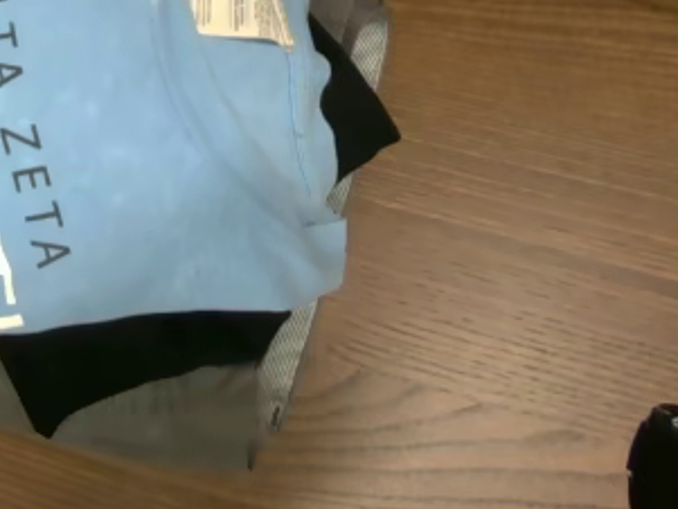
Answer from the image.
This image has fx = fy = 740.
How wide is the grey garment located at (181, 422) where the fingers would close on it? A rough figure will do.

Approx. 4 centimetres

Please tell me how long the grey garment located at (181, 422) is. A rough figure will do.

Approx. 9 centimetres

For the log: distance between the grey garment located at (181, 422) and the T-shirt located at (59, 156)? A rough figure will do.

Approx. 13 centimetres

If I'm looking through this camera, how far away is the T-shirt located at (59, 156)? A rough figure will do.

Approx. 29 centimetres

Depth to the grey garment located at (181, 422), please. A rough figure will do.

Approx. 33 centimetres

